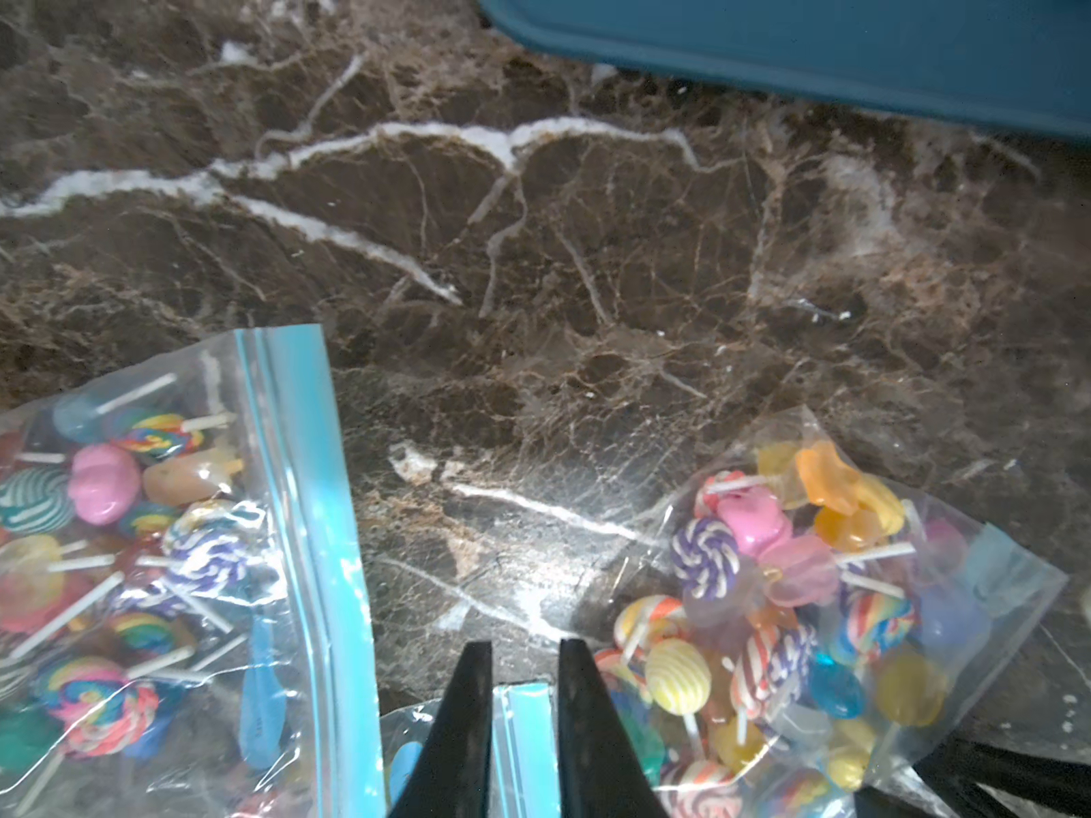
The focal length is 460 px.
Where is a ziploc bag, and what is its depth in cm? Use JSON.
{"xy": [822, 611], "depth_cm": 14.0}
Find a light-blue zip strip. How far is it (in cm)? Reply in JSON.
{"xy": [290, 347], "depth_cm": 13.3}
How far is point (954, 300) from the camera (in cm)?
14.5
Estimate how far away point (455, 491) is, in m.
0.162
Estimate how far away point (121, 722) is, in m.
0.149
